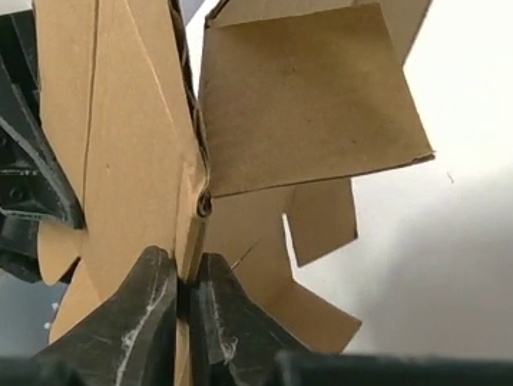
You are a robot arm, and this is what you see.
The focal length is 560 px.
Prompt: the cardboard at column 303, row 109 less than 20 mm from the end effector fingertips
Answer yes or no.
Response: no

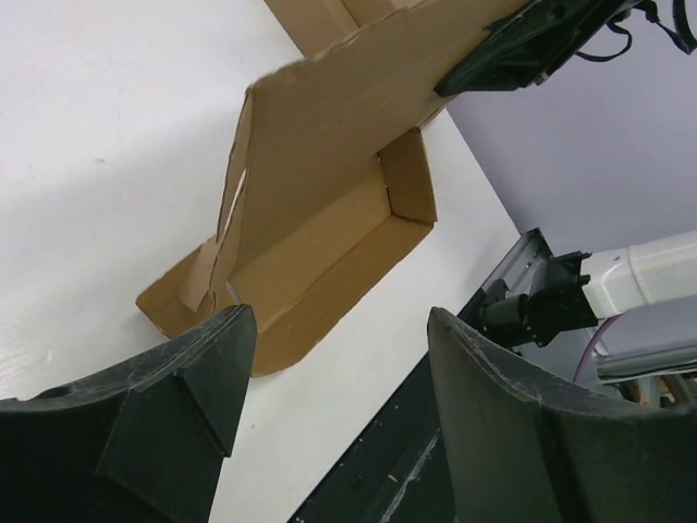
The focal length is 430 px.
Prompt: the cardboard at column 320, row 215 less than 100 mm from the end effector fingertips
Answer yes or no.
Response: no

